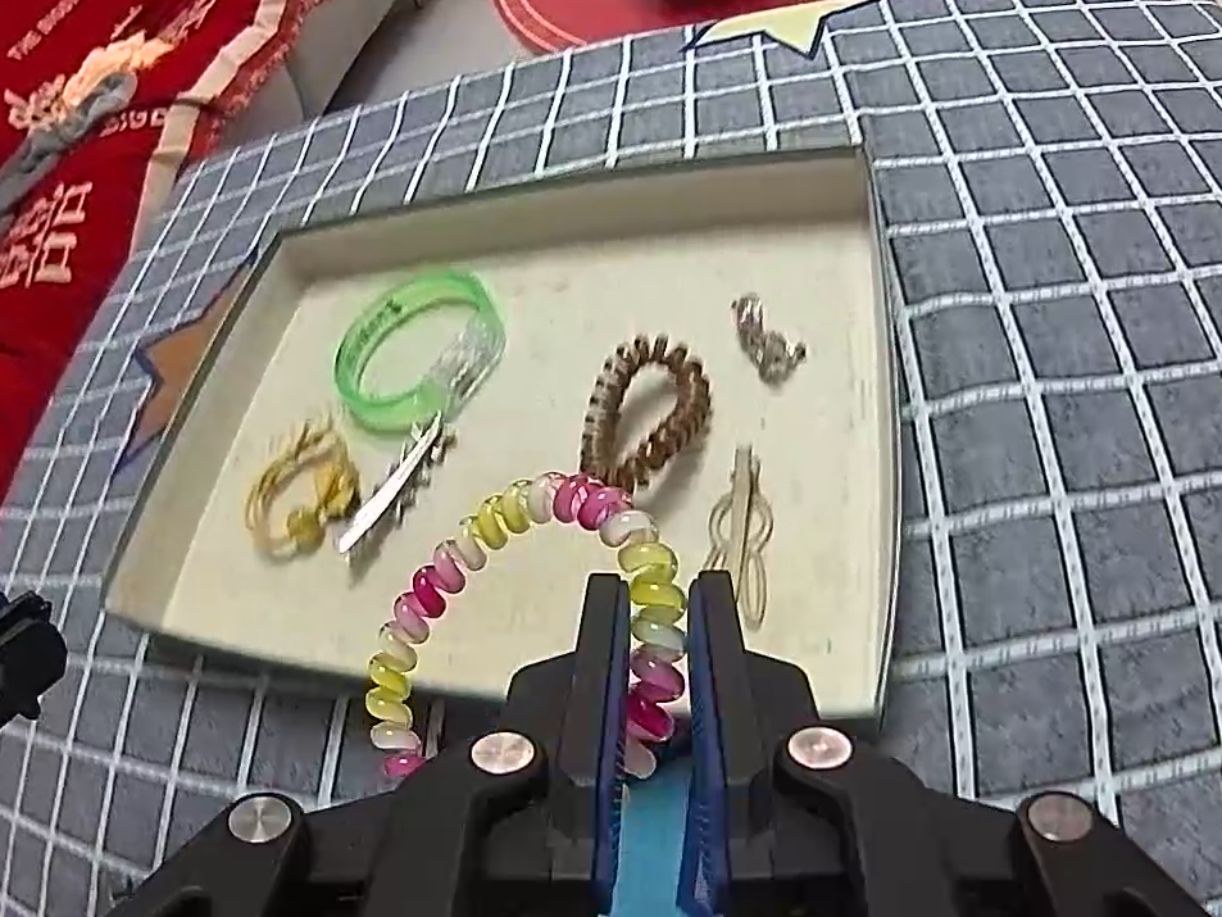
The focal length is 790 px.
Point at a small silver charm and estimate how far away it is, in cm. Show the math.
Position in the image: (768, 350)
Edge pixels: (732, 310), (792, 371)
Apparent span = sqrt((792 - 732)^2 + (371 - 310)^2) = 86 px
Real span ≈ 3.0 cm
Distance = focal length * real span / apparent span = 790 * 3.0 / 86 = 27.6 cm
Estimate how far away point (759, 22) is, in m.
0.427
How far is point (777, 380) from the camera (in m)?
0.268
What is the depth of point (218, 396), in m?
0.325
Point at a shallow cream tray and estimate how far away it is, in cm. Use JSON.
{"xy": [582, 263], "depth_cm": 32.9}
